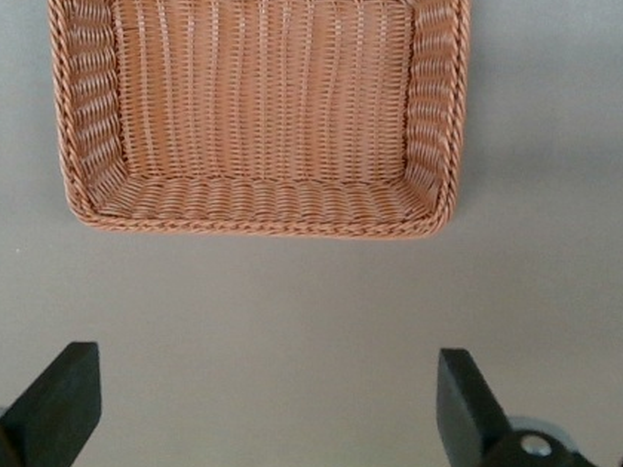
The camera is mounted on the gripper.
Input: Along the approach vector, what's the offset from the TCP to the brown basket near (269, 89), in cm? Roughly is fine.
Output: 38 cm
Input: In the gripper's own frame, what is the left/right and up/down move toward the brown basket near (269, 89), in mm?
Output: left by 25 mm, then up by 97 mm
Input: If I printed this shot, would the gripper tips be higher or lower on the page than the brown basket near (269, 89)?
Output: lower
